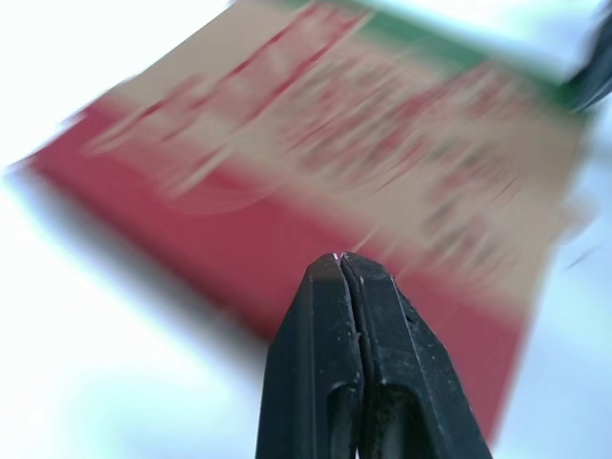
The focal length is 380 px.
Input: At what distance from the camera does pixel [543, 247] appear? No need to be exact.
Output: 14 cm from the camera.
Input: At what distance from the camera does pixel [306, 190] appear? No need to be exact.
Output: 15 cm from the camera.
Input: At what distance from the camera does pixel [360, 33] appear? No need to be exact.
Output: 21 cm from the camera.
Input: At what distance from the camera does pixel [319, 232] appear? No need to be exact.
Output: 14 cm from the camera.
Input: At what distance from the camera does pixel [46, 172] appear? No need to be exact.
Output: 17 cm from the camera.
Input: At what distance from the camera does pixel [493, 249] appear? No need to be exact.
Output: 13 cm from the camera.
